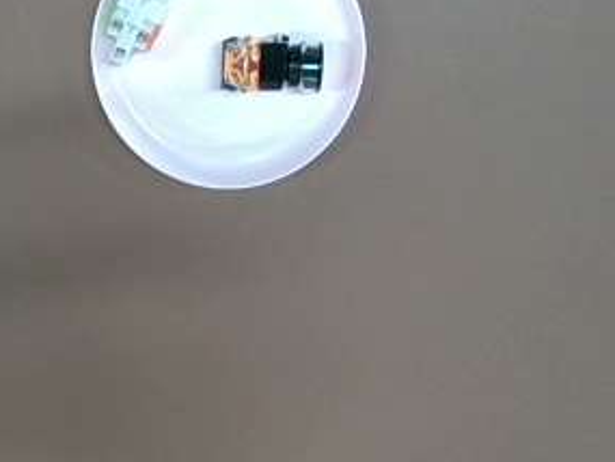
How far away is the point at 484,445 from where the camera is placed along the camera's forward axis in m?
0.664

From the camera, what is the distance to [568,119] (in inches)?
23.66

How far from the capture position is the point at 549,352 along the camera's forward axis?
0.647m

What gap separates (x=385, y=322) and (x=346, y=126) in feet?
0.491

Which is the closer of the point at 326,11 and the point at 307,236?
the point at 326,11

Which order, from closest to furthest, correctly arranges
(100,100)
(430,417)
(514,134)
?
(100,100), (514,134), (430,417)

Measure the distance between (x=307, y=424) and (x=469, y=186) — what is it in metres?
0.216

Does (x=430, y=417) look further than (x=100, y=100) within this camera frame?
Yes

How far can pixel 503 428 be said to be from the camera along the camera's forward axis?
662 millimetres

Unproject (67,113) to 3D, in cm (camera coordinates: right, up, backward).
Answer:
(-16.9, 8.3, -57.2)

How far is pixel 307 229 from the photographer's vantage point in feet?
1.995

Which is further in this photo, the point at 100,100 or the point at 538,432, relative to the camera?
the point at 538,432

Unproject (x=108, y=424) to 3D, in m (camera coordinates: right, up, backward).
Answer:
(-0.154, -0.149, -0.637)

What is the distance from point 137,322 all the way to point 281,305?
108mm

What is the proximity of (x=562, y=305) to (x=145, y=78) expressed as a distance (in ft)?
1.126

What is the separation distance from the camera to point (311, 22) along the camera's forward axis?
562 mm

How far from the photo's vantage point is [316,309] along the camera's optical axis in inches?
24.59

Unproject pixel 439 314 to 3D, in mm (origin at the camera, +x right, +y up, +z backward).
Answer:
(94, -60, -633)

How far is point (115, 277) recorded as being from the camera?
0.606m

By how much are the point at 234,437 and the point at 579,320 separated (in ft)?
0.889

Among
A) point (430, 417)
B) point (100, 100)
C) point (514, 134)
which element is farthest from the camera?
point (430, 417)

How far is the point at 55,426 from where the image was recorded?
24.96 inches

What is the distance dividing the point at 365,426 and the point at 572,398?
15.6 cm
